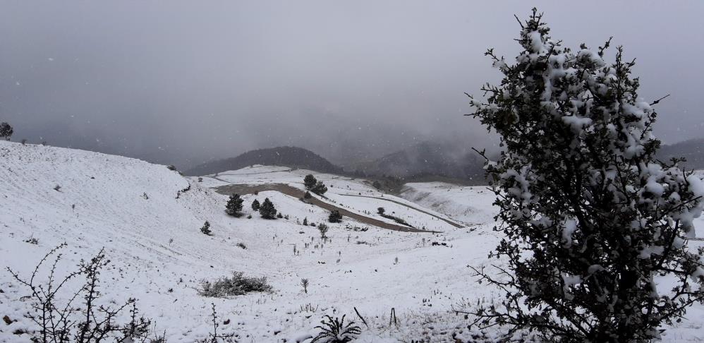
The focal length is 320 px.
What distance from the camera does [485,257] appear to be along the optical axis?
47.2ft

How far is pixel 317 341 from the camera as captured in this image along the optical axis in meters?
6.58

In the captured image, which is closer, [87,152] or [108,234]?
[108,234]

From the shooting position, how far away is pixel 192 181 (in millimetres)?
33438

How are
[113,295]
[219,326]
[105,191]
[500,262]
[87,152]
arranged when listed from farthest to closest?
1. [87,152]
2. [105,191]
3. [500,262]
4. [113,295]
5. [219,326]

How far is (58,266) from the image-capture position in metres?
10.3

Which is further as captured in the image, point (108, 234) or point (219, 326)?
point (108, 234)

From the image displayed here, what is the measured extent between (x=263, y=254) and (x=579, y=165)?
72.6 ft

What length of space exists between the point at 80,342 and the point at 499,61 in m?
6.19

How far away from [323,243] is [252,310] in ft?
54.5

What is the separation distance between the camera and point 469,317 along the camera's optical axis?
24.4ft

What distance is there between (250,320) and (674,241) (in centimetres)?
914

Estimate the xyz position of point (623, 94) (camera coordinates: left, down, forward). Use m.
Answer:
(-3.06, -0.87, 3.63)

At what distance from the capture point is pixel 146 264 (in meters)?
13.8

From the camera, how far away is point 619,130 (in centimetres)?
361

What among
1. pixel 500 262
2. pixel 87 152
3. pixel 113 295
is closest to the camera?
pixel 113 295

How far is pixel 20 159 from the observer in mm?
19359

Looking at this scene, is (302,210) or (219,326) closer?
(219,326)

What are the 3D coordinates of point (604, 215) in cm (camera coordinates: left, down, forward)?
(-260, 45, 331)

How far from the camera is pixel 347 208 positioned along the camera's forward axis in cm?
4838

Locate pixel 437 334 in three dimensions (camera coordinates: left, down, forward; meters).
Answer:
(-1.68, 3.20, 6.31)

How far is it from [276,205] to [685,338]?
1478 inches

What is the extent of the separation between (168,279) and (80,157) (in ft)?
62.1
